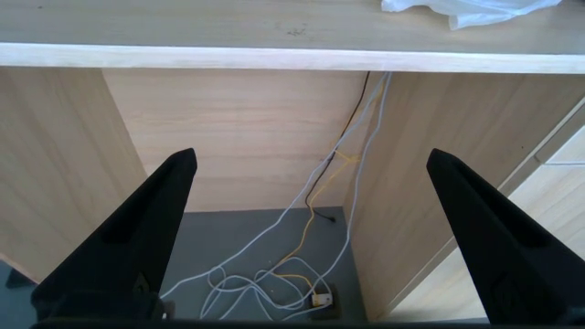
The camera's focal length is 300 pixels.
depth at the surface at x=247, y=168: 103.4 centimeters
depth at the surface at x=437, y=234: 61.5 centimeters
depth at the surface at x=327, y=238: 115.2 centimeters
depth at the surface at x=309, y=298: 102.7 centimeters
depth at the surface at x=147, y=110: 82.7 centimeters
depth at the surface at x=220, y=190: 110.6 centimeters
